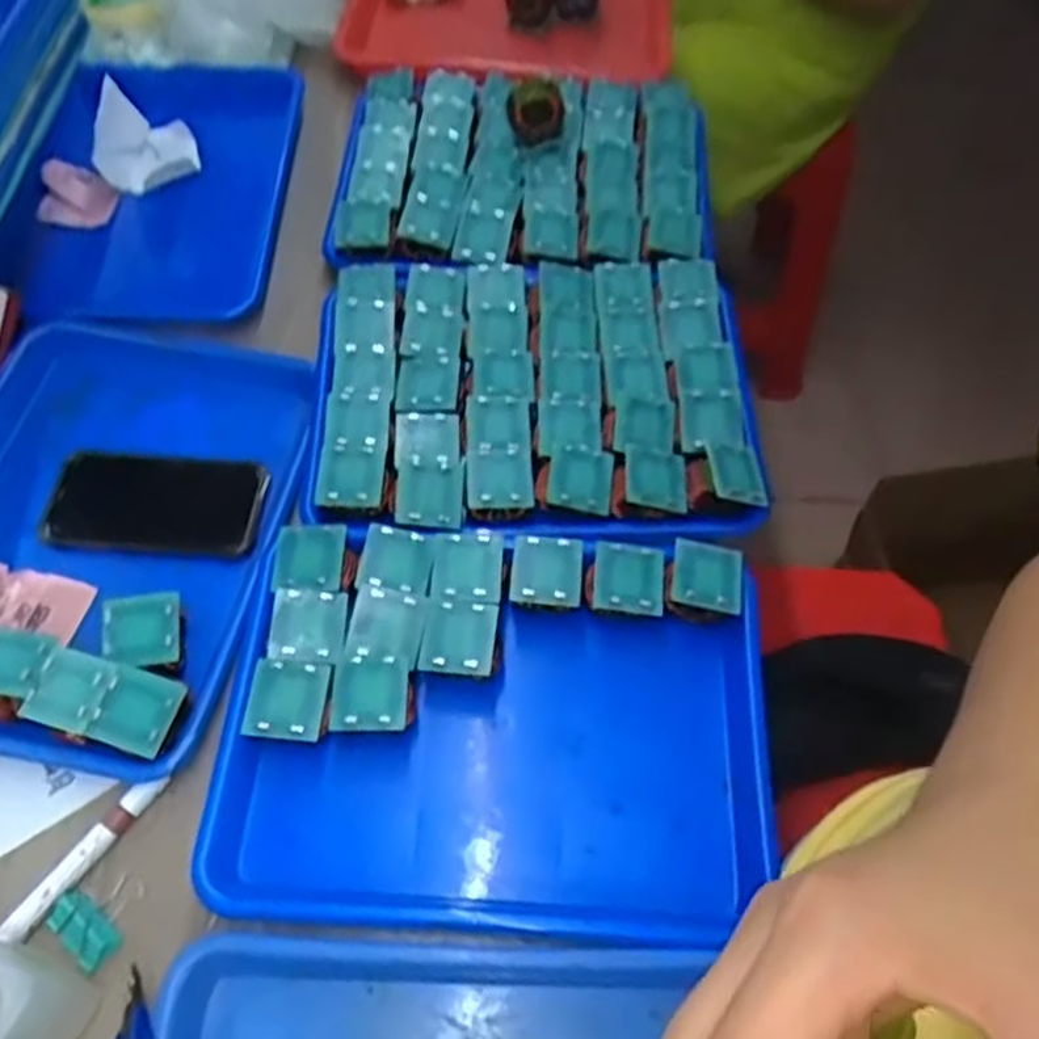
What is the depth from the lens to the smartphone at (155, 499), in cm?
64.3
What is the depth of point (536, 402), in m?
0.64
